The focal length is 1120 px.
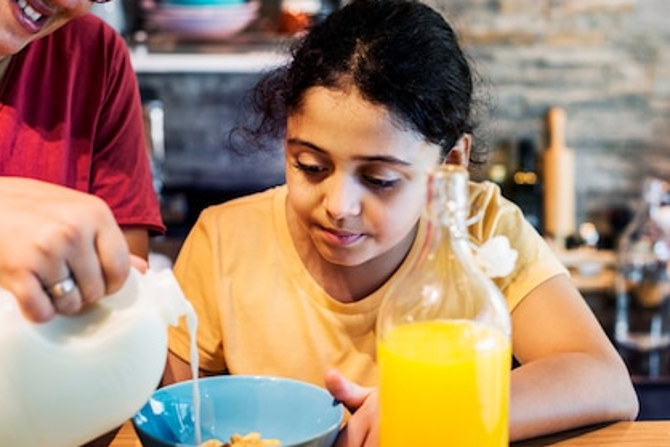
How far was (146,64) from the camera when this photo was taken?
2.82m

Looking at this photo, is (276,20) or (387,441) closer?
(387,441)

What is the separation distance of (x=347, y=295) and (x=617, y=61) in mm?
1667

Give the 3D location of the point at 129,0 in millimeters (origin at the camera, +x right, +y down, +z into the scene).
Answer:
(-565, -611, 3059)

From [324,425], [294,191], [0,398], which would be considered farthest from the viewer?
[294,191]

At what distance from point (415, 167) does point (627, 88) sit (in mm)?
1737

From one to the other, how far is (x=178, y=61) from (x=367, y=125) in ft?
4.73

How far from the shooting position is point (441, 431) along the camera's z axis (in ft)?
3.17

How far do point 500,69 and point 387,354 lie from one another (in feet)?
7.05

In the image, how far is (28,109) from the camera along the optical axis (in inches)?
63.2

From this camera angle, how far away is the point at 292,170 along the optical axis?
1.50 meters

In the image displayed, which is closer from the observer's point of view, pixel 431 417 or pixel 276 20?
pixel 431 417

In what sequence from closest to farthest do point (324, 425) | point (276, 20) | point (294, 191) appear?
point (324, 425), point (294, 191), point (276, 20)

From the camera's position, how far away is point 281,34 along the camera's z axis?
9.36 ft

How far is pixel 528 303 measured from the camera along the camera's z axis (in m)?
1.49

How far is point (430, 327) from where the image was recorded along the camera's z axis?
1.00m

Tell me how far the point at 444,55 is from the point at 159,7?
1.48 meters

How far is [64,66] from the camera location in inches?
64.6

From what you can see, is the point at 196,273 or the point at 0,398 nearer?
the point at 0,398

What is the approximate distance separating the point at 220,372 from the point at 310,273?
0.21 m

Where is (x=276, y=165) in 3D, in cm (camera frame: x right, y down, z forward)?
(-16, -16, 306)

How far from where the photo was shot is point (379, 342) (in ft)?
3.32

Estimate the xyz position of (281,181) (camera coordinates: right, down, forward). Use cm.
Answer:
(-15, -12, 315)
